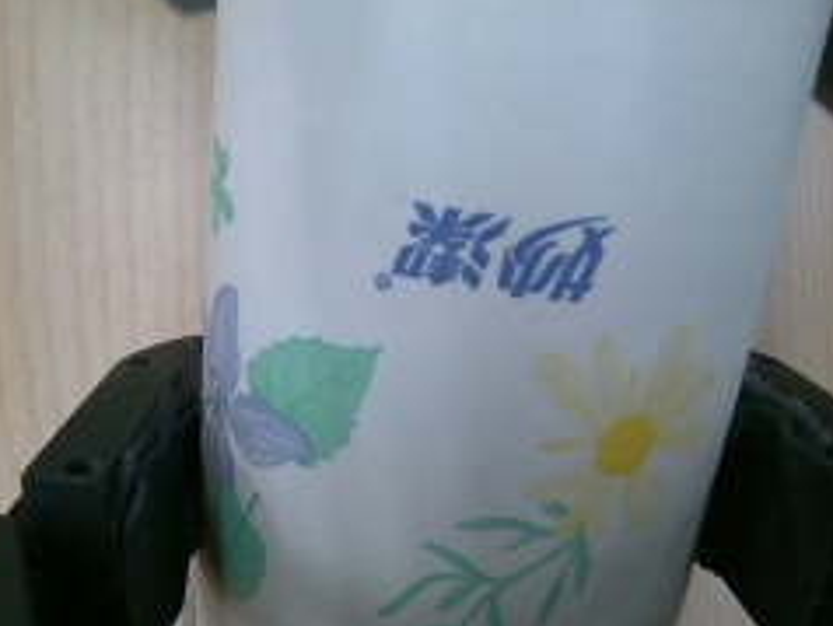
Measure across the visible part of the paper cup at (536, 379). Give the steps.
Physical size ≈ 5.4 cm
Opposite edges: (203, 363), (738, 389)
Apparent size = √((738 - 203)² + (389 - 363)²) = 536 px
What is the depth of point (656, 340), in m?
0.067
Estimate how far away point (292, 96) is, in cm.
6.3
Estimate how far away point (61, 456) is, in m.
0.073
